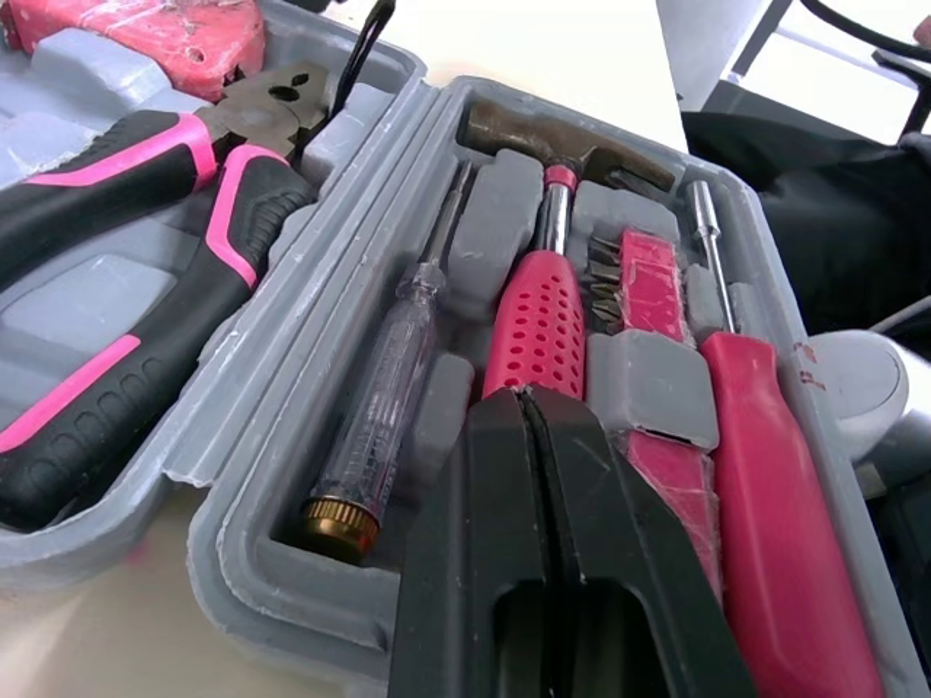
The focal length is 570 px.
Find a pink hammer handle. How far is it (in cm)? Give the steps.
Pixel: (540, 314)
Edge pixels: (493, 323), (583, 325)
Span in the image = √((583 - 493)² + (325 - 323)²) = 90 px
True span ≈ 2.1 cm
Depth = focal length · true span / span in the image = 570 · 2.1 / 90 = 13.3 cm
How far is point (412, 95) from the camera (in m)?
0.18
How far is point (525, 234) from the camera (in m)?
0.15
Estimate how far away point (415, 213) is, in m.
0.14
